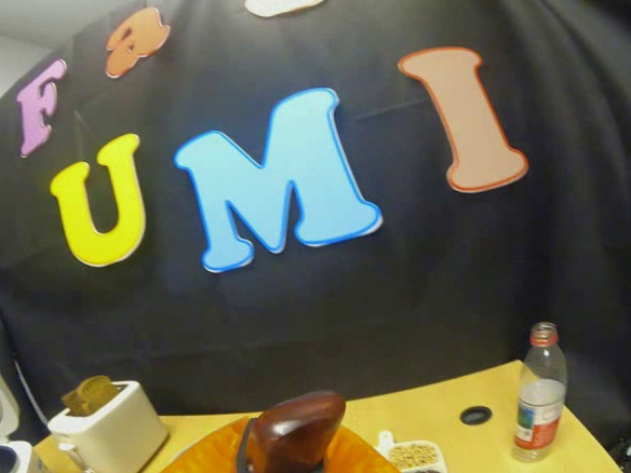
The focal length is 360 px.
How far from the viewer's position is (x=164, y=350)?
68.3 cm

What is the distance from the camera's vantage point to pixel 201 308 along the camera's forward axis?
666 millimetres

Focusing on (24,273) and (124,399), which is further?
(24,273)

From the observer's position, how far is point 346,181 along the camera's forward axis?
0.595 metres

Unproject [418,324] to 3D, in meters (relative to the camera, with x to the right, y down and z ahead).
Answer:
(0.193, 0.178, 0.597)

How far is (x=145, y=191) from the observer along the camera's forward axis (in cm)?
67.9

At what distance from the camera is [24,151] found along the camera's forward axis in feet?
2.412

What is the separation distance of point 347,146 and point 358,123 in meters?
0.052

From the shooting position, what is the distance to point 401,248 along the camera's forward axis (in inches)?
23.14

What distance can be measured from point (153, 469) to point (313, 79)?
2.974 ft

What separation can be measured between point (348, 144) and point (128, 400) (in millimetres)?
676

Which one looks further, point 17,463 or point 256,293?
point 256,293

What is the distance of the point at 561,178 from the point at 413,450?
0.583 m

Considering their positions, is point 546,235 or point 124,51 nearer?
point 546,235

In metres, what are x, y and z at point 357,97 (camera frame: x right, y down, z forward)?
(0.081, -0.287, 0.582)

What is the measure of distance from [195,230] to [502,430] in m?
0.697

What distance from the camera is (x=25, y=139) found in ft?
2.412

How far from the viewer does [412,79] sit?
0.557 meters

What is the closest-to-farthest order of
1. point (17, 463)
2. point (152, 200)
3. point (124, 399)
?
point (17, 463) < point (124, 399) < point (152, 200)

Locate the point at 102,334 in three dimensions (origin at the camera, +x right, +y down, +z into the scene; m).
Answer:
(-0.526, 0.266, 0.706)

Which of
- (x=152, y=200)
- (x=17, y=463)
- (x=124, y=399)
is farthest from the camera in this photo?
(x=152, y=200)

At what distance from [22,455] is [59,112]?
0.939m

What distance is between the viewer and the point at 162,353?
684 millimetres
